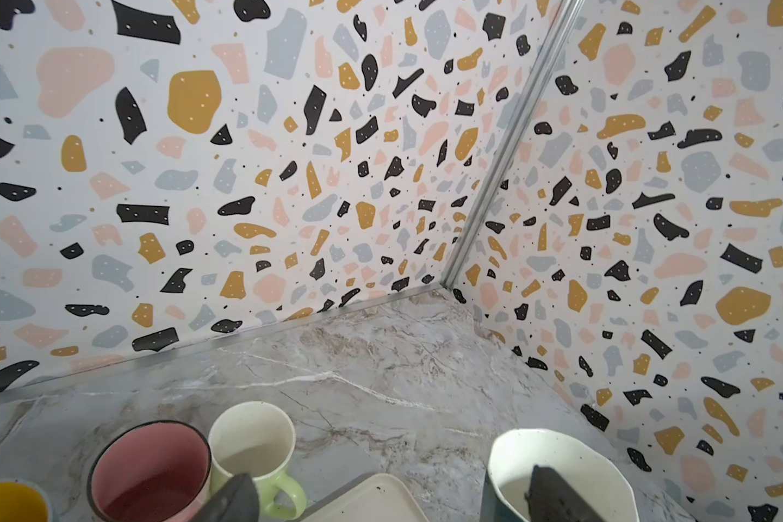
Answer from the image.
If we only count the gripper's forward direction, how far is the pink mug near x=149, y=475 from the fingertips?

Approximately 17.6 cm.

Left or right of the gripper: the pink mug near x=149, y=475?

Left.

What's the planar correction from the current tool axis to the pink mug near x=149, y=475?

23.0 cm left / 21.9 cm down.

